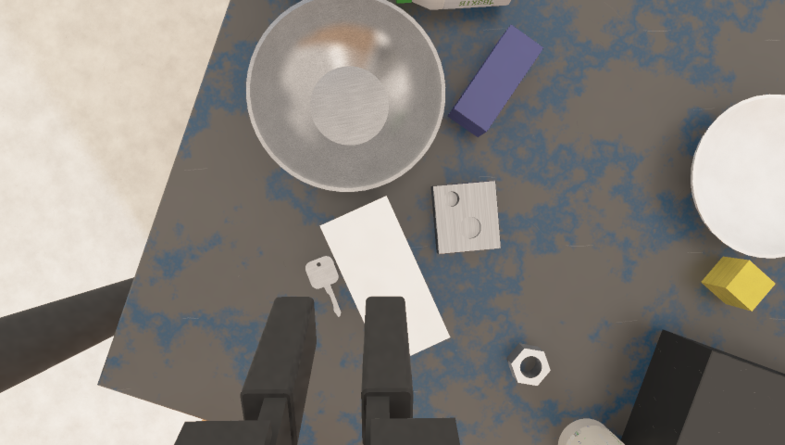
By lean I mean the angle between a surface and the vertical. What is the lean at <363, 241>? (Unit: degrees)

90

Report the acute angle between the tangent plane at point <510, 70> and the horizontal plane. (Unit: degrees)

0

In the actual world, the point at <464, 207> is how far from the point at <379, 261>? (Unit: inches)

3.8

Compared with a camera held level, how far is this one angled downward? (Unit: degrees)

87

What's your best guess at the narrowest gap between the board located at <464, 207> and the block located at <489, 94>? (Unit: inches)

1.6

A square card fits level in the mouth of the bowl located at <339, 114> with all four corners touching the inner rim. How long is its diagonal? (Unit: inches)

6.0

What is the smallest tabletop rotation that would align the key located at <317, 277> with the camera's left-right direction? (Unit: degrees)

69

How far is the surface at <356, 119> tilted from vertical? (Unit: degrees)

90

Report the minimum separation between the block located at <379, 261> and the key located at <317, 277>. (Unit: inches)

0.3

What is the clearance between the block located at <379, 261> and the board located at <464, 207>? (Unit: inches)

0.9

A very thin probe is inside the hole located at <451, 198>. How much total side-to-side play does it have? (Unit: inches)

0.5

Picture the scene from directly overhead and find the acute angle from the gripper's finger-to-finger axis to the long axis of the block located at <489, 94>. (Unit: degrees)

56

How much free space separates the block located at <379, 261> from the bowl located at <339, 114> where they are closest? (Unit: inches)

0.4

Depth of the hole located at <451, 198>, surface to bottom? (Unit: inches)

0.4

